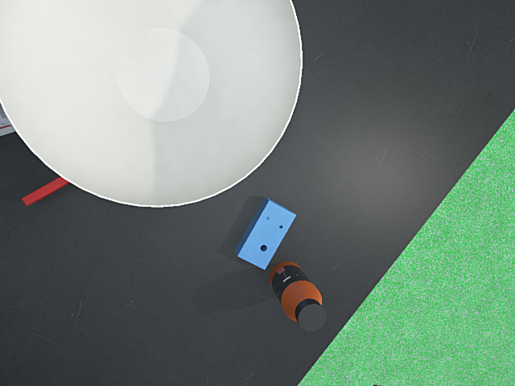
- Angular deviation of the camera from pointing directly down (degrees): 14
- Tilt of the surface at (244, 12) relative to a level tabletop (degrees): 54
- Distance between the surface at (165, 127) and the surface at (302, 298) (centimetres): 24.1
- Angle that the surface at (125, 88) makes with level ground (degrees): 0
